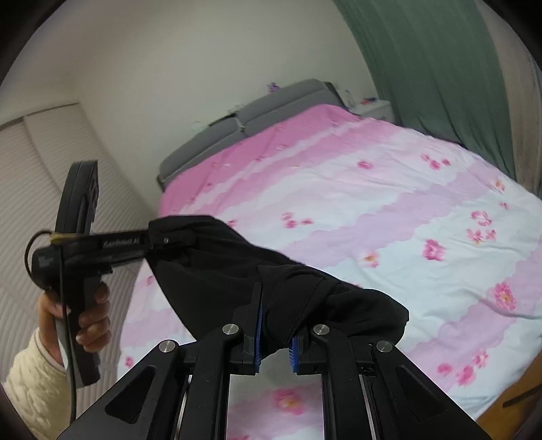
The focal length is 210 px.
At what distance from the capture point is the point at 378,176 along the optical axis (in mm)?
642

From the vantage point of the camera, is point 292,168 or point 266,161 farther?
point 266,161

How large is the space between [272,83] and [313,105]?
1.707 feet

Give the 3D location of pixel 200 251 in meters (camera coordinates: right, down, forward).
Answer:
(-0.075, 0.019, 0.206)

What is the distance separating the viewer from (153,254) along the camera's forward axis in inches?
8.51

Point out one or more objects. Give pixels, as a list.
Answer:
- ribbed wardrobe (30,189)

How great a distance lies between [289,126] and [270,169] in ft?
1.699

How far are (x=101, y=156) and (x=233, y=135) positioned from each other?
57.72 inches

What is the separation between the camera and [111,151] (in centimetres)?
166.1

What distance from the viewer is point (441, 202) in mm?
458

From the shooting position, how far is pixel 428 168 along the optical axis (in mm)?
554

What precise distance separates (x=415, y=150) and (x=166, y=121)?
6.900ft

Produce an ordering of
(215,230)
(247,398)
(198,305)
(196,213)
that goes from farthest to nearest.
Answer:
(196,213)
(247,398)
(215,230)
(198,305)

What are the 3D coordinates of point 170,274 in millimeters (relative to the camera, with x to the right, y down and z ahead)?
(-109, 44, 200)

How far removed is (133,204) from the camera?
187.6 cm

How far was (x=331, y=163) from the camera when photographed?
83.4 centimetres

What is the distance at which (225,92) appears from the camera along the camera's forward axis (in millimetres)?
1657

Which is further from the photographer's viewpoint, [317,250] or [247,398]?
[317,250]
